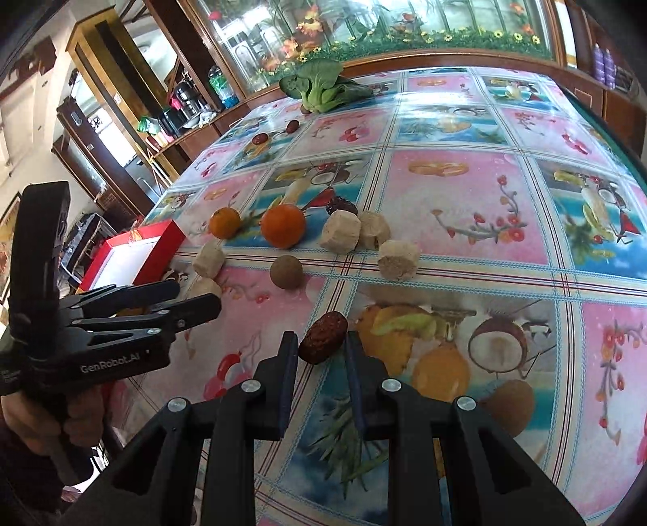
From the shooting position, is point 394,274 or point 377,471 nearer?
point 377,471

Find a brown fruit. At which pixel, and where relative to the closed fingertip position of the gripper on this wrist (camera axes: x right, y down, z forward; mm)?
[504, 407], offset (82, 24, -52)

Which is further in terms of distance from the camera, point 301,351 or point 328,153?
point 328,153

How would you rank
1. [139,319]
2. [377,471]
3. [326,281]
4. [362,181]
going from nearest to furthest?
1. [377,471]
2. [139,319]
3. [326,281]
4. [362,181]

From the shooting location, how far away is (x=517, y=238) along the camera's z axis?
0.12 meters

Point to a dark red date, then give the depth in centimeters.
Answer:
[323,338], 11.4 centimeters

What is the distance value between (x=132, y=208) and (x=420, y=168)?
3.95m

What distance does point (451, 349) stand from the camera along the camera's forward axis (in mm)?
105

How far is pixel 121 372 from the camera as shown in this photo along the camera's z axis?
83 millimetres

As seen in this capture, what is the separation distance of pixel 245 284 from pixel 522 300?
0.18m

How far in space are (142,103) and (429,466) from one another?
7.935 feet

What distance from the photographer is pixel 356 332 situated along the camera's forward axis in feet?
0.37

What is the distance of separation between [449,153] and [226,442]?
0.25m

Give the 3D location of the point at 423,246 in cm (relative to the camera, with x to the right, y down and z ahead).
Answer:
(6.4, -1.7, 14.6)

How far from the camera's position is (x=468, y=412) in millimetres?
57

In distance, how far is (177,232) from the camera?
0.27 m

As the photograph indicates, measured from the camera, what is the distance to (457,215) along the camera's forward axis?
148mm

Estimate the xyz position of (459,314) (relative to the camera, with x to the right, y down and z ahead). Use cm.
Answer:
(7.2, 2.1, 11.3)

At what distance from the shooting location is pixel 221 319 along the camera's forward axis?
6.80 inches
